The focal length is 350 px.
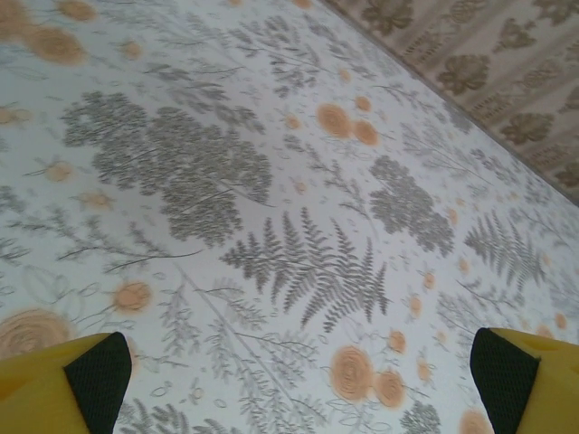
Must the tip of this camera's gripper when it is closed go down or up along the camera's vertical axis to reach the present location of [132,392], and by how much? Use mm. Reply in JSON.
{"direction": "down", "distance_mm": 69}

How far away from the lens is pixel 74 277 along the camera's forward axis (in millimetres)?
211

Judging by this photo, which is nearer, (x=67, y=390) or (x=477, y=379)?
(x=67, y=390)

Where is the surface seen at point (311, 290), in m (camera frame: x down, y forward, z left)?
(0.059, 0.287, -0.015)

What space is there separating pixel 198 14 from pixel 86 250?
9.36 inches

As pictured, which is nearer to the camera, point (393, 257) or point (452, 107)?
point (393, 257)

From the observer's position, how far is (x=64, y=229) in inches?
8.52

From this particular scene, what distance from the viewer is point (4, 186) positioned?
20.9cm

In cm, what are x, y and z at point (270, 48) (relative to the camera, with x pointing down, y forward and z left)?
(-17.1, 35.4, 2.2)

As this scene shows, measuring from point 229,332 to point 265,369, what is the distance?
1.47 inches

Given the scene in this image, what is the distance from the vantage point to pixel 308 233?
30.3cm

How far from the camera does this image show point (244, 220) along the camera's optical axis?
27.8 centimetres

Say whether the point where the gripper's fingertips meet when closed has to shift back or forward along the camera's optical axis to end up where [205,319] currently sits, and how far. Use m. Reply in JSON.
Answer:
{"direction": "forward", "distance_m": 0.146}

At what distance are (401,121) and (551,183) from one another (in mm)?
351

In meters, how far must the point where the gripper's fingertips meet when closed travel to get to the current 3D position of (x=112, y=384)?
0.05

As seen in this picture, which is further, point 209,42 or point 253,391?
point 209,42

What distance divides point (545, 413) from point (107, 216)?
0.24 m

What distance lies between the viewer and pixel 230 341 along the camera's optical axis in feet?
0.80

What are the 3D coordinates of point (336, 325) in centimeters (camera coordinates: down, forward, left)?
(8.8, 28.7, -3.5)

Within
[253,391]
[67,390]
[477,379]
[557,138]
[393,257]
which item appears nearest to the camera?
[67,390]

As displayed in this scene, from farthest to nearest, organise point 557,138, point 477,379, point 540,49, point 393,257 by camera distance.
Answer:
point 557,138 > point 540,49 > point 393,257 > point 477,379

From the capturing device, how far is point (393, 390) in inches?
11.58

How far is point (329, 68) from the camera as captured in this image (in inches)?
15.28

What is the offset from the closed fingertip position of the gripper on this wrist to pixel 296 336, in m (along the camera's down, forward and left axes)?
(0.056, 0.174, -0.001)

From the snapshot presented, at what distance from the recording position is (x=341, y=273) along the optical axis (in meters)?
0.31

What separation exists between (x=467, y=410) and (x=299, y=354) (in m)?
0.19

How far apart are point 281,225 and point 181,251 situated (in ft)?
0.28
